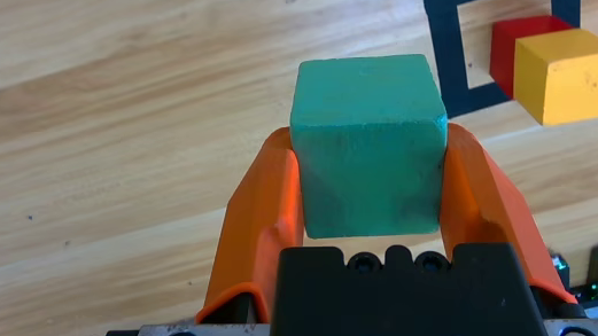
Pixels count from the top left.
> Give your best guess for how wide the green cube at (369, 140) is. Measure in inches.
Best guess: 1.7 inches.
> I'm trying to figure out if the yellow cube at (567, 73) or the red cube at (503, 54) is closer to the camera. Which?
Going with the yellow cube.
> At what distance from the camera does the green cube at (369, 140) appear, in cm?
About 12.5 centimetres.
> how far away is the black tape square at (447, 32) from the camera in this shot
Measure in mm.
302 millimetres from the camera.
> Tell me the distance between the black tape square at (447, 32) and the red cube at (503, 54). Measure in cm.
About 3.9 centimetres apart.
